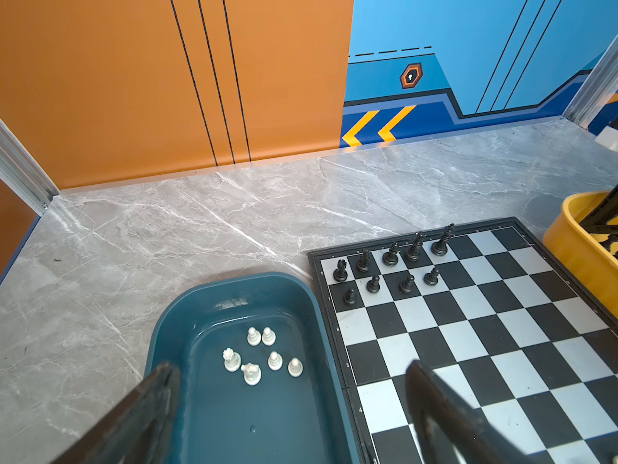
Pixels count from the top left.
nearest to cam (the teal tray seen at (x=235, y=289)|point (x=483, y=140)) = The teal tray seen at (x=235, y=289)
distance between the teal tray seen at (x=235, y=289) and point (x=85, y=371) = 19.2 centimeters
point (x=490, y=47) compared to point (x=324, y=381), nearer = Point (x=324, y=381)
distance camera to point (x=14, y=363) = 28.1 centimeters
